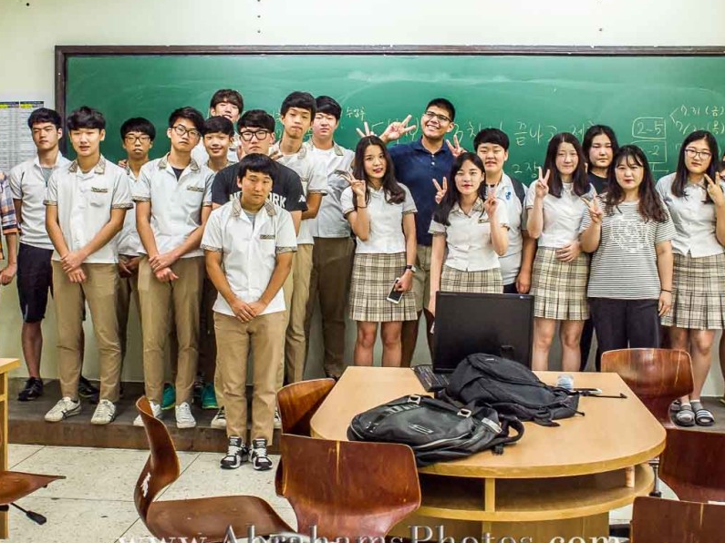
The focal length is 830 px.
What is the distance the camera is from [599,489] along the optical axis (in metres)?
2.32

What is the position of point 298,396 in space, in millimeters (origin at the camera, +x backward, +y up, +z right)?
(-2775, -419, -213)

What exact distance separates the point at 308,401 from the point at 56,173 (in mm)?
2536

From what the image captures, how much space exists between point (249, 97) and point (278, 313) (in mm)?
1849

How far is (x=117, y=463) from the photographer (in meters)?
4.30

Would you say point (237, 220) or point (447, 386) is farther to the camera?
point (237, 220)

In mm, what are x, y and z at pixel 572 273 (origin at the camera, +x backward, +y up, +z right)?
(-4486, -12, 1140)

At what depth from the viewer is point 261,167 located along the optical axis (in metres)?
3.91

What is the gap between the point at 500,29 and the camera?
5201 millimetres

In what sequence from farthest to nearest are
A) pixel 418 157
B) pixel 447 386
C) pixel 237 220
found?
pixel 418 157, pixel 237 220, pixel 447 386

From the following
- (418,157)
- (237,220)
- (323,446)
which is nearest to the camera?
(323,446)

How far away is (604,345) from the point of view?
4.38 metres

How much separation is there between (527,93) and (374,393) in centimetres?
298

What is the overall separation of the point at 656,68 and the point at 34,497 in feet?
14.0

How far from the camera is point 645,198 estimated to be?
430 centimetres

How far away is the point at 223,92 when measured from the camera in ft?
16.2

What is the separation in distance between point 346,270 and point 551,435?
266 centimetres

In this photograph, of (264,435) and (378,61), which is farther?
(378,61)

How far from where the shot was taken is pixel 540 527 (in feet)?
8.06

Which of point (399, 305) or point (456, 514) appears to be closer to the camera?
point (456, 514)

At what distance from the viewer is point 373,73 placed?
17.2 ft

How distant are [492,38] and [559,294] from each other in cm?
177

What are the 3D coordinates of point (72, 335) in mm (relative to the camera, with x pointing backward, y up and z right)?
(-4656, -360, -1626)
